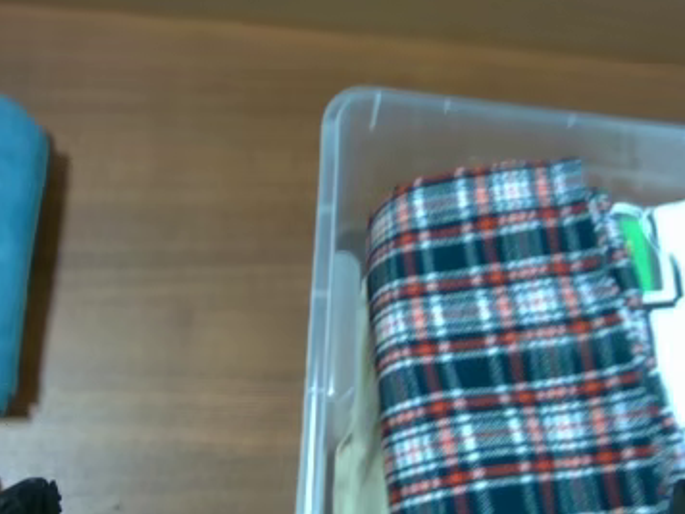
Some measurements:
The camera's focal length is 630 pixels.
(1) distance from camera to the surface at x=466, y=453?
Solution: From where the picture was taken, the surface at x=466, y=453 is about 31.8 cm away.
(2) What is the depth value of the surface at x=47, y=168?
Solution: From the viewpoint of this photo, the surface at x=47, y=168 is 46.9 cm away.
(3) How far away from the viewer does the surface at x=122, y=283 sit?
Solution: The surface at x=122, y=283 lies at roughly 45.3 cm from the camera.
